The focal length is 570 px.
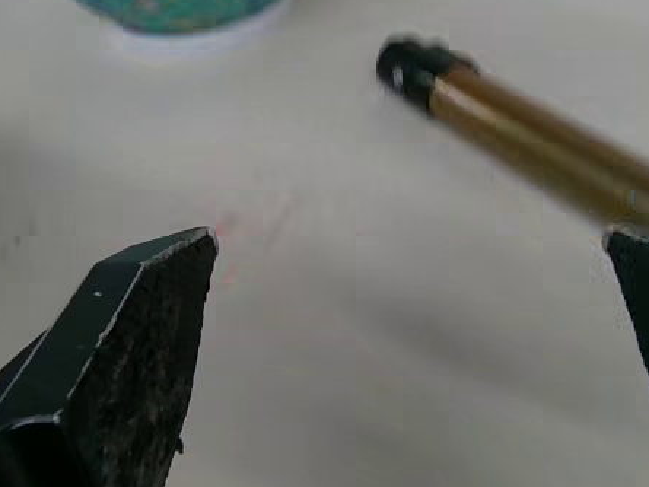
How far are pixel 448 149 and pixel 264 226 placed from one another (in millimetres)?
100

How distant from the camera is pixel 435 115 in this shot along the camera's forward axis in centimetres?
26.4

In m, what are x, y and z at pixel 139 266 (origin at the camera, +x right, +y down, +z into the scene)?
(-0.024, 0.003, 0.075)

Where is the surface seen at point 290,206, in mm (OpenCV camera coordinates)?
(-15, -17, 259)

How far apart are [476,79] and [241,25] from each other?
167 mm

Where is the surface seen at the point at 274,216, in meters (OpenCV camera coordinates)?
(-0.022, -0.013, 0.254)

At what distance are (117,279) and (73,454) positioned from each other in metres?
0.02

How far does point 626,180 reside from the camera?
20.6 cm

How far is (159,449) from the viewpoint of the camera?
0.255 ft

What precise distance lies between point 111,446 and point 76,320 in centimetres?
1.5

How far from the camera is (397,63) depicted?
0.900 feet

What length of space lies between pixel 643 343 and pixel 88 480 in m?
0.08

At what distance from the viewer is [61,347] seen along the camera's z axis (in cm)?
6.4

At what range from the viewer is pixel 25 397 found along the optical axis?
2.35 inches

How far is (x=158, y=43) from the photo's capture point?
0.37 meters

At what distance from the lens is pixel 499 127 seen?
0.779 feet

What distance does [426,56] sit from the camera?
0.876 ft
